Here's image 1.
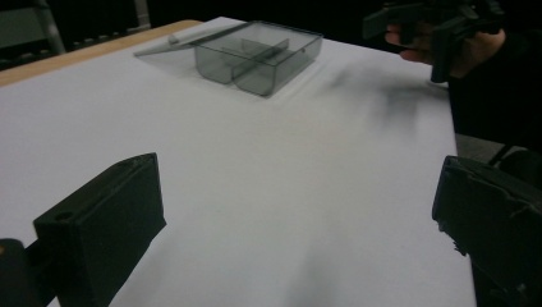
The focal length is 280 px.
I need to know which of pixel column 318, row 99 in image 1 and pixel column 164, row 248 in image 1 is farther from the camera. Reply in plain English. Farther: pixel column 318, row 99 in image 1
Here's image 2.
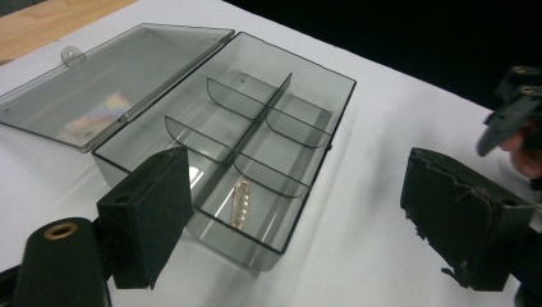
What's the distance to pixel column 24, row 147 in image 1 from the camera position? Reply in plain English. About 0.249 meters.
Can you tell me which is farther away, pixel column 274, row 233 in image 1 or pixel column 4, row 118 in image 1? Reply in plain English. It would be pixel column 4, row 118 in image 1.
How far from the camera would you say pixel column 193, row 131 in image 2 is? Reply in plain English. Roughly 0.210 meters from the viewpoint.
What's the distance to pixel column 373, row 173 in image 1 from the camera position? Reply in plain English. It's about 0.265 meters away.
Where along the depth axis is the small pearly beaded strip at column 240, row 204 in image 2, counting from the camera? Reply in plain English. Close to 0.207 meters.
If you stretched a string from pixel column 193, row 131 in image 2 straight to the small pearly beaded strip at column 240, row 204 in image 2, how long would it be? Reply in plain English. It's about 0.066 meters.
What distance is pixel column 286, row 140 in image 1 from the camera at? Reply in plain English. It's 0.295 meters away.
